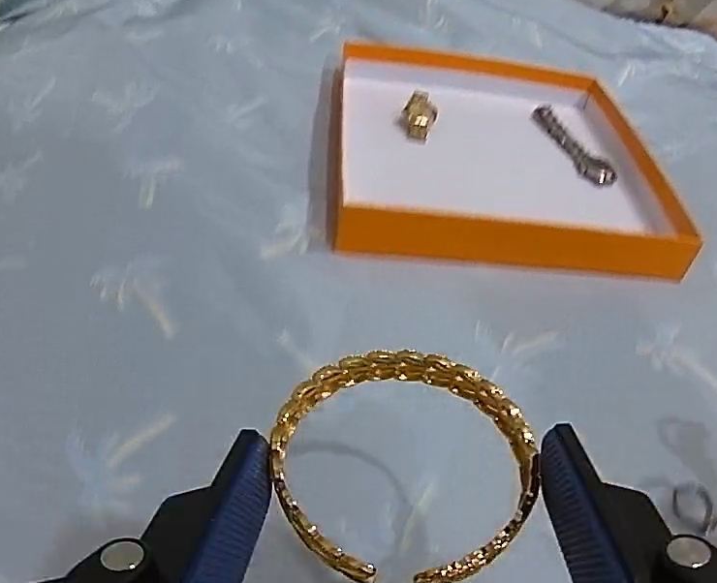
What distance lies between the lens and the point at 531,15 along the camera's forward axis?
485 millimetres

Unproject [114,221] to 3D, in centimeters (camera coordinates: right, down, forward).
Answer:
(-12.8, -3.6, 29.2)

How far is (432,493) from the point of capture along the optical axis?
0.207m

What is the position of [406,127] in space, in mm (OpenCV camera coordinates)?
(32, -112, 394)

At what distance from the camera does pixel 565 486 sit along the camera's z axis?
0.099 meters

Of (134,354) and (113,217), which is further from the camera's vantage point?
(113,217)

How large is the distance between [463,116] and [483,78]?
0.160ft

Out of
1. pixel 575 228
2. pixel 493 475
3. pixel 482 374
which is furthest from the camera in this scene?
pixel 575 228

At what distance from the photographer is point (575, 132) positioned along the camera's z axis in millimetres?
424

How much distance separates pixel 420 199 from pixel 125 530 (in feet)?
0.776

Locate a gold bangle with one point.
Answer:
(401,460)

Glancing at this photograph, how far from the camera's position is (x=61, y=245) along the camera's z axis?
27.5 centimetres

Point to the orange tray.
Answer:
[511,240]

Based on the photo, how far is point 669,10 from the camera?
0.536 m

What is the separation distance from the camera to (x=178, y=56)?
0.407 m

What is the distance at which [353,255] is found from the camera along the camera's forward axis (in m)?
0.295

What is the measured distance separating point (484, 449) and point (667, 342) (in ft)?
0.419

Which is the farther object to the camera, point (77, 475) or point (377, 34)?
point (377, 34)

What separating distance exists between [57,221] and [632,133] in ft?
1.216
